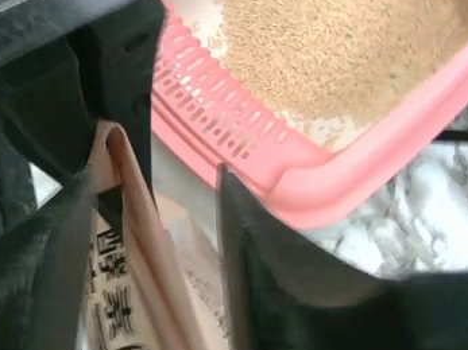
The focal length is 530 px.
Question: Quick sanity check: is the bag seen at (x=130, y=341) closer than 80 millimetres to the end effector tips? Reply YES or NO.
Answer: NO

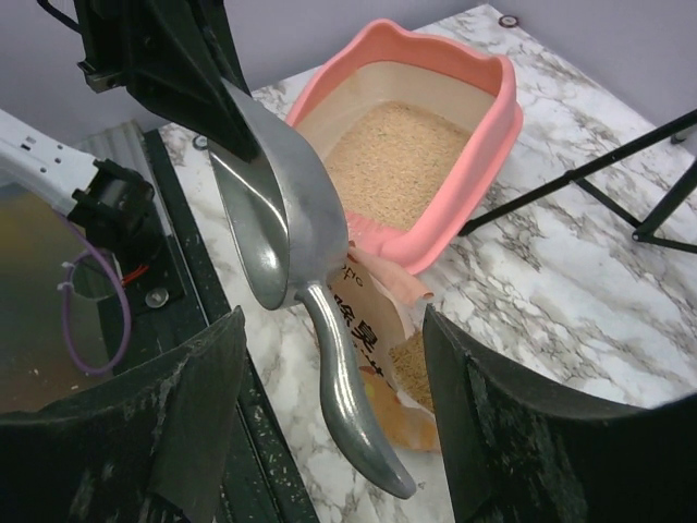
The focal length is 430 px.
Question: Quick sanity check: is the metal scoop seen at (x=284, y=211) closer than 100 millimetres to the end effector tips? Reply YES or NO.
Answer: YES

